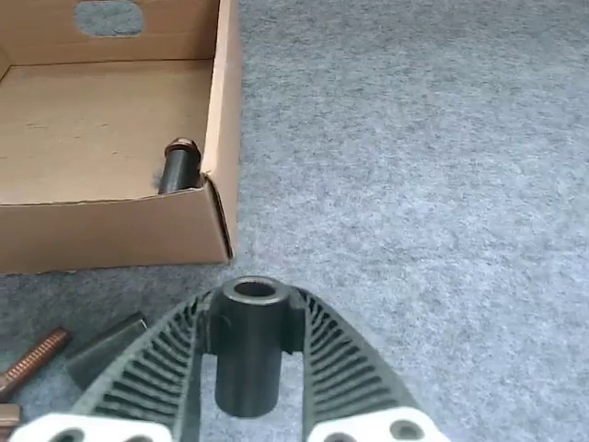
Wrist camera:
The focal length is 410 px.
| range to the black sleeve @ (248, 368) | 11.4 centimetres. |
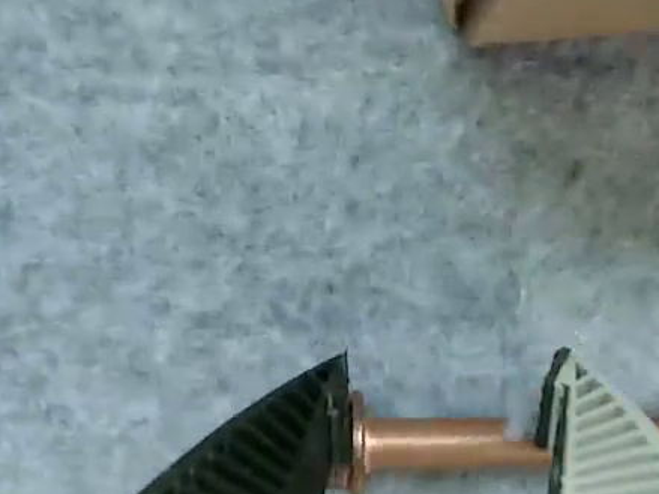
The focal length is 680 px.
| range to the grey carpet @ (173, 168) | 13.0 centimetres. |
